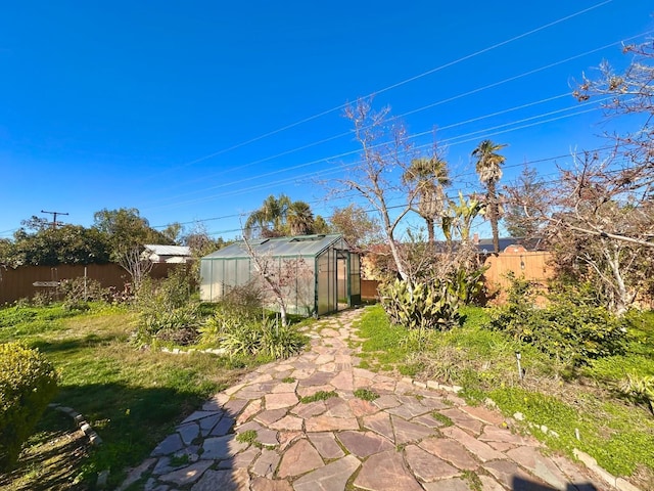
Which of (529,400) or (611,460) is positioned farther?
(529,400)

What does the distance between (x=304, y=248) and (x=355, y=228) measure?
706cm

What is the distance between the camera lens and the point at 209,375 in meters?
4.47

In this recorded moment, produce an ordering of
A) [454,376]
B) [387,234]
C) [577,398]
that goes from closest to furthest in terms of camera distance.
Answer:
1. [577,398]
2. [454,376]
3. [387,234]

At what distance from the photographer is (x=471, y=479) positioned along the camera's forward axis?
225cm

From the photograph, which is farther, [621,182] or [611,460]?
[621,182]

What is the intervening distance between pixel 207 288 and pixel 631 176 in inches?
502

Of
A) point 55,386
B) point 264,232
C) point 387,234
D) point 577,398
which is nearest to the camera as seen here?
point 55,386

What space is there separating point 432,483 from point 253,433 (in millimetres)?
1756

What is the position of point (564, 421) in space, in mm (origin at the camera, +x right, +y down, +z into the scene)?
(2333, 1731, 2824)

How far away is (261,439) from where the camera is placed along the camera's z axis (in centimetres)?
288

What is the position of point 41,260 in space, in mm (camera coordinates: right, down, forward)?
(-11918, 618, 12000)

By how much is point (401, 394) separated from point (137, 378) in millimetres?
3932

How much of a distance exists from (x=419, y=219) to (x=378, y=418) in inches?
329

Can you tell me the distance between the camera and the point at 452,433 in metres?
2.89

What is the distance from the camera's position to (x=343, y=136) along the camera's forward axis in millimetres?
10742

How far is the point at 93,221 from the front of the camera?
80.3ft

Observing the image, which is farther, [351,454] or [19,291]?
[19,291]

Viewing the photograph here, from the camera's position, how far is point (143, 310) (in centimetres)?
705

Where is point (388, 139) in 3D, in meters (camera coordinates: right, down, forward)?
(1.69, -2.89, 7.86)

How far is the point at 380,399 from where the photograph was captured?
3.65 m

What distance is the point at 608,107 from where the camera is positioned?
11.3 feet

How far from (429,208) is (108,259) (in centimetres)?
1476
